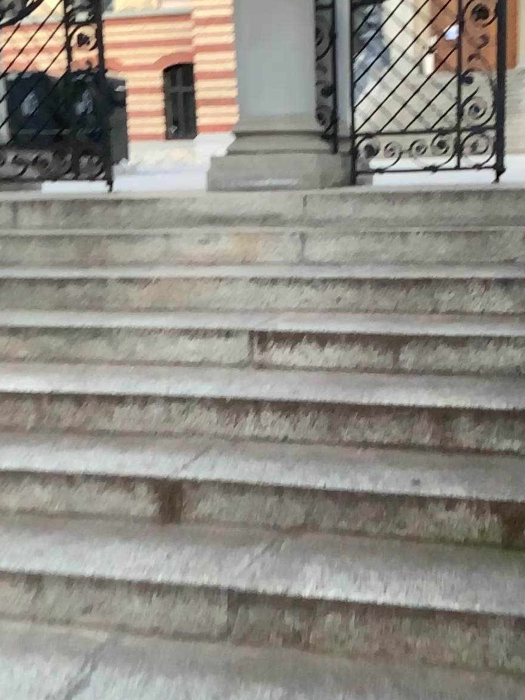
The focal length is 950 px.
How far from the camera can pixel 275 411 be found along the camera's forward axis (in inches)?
113

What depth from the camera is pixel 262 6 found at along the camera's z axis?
14.5 feet

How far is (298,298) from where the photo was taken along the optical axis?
3.40 m

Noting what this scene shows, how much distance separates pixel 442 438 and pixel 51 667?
117cm

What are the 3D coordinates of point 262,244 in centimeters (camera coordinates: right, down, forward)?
(0, -41, 372)

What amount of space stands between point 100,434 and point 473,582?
1204 mm

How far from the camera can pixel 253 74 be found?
4473 millimetres

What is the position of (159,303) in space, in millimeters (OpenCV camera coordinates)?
(-378, -172, 3538)

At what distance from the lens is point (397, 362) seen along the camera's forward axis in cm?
302

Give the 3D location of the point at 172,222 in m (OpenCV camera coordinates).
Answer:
(-0.37, -0.53, 4.00)

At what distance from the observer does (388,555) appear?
2.32 metres

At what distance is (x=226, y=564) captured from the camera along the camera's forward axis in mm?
2327

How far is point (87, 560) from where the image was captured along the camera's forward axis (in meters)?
2.38

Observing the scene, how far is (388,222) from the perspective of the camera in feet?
12.2
